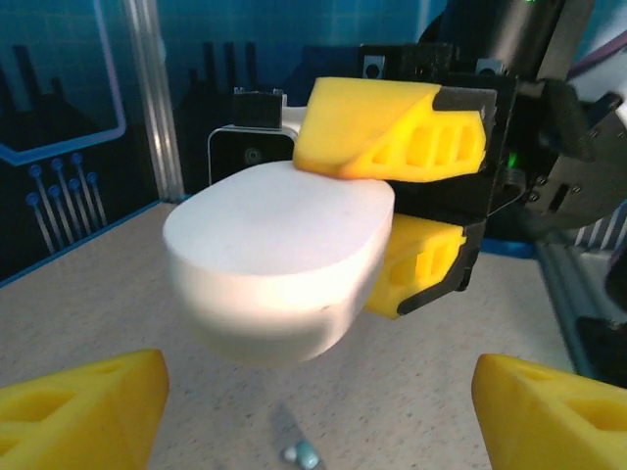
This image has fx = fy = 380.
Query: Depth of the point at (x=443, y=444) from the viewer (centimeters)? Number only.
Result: 31.4
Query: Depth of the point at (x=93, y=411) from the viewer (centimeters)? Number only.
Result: 6.6
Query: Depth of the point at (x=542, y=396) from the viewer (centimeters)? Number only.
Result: 6.9
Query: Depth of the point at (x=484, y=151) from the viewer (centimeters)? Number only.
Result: 12.3
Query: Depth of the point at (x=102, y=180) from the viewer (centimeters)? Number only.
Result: 69.3
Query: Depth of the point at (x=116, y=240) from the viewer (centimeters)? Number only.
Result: 64.0
